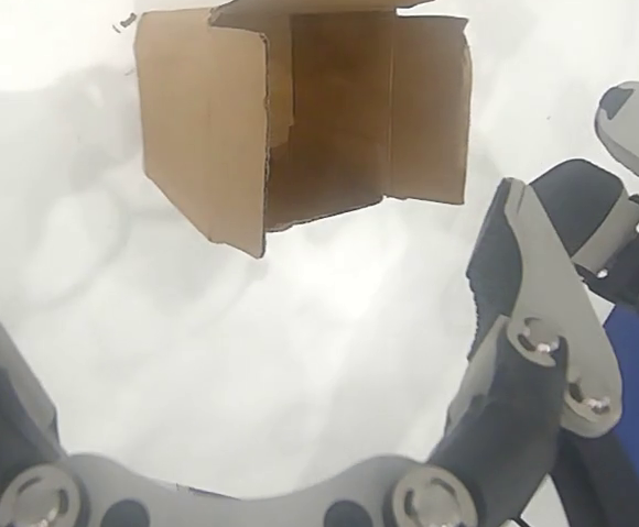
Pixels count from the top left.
Seen from the camera, of pixel 230,287 and pixel 452,359 the further one is pixel 452,359.
From the lens, pixel 43,429 is about 2.9 inches away.
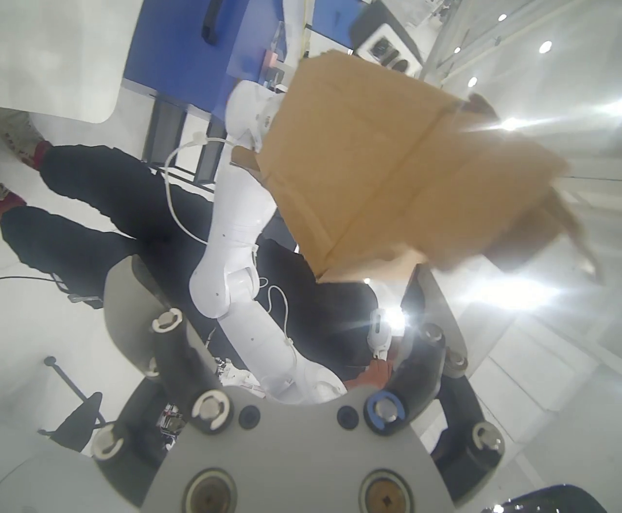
Seen from the camera, of pixel 96,280 and pixel 270,51 the further one is pixel 270,51.
From the lens, pixel 262,369 is about 17.2 inches away.
